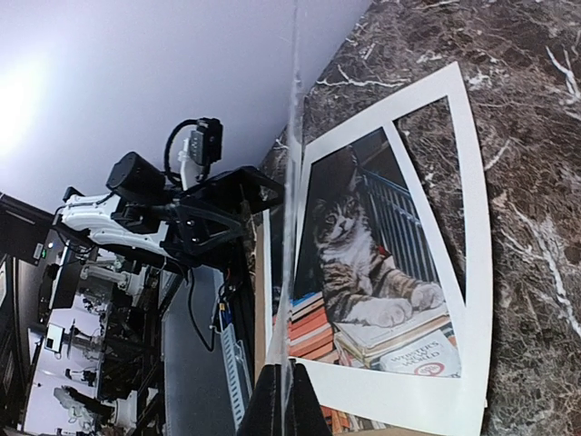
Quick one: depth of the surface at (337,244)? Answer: 39.4 centimeters
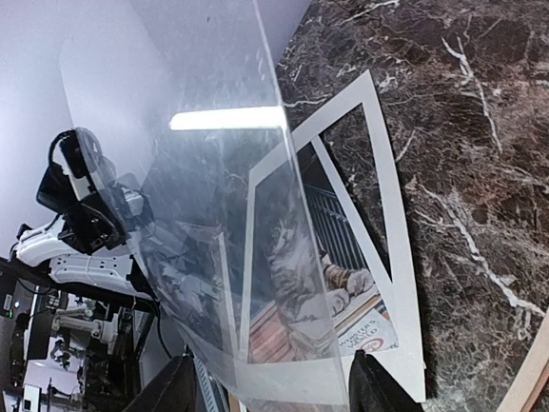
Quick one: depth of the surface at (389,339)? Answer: 26.3 centimeters
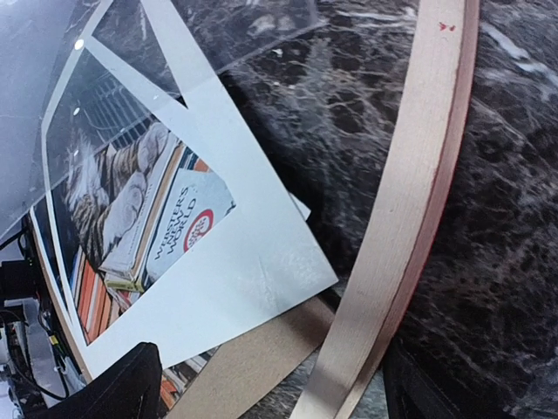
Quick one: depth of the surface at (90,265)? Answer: 23.3 centimeters
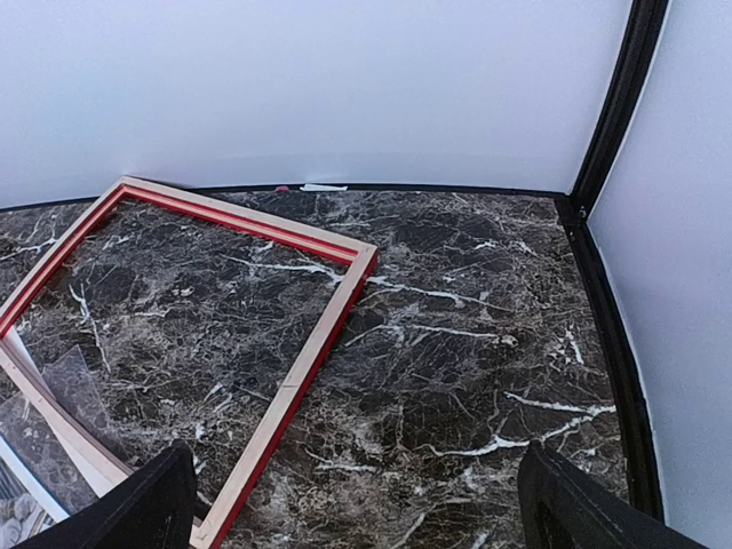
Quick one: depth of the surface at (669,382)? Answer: 29.8 centimeters
